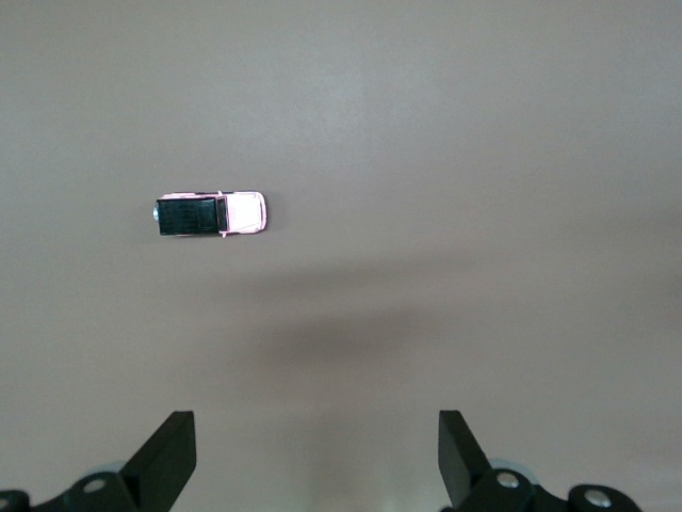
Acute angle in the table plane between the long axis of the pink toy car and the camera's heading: 88°
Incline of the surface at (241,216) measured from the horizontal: 15°
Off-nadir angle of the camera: 11°
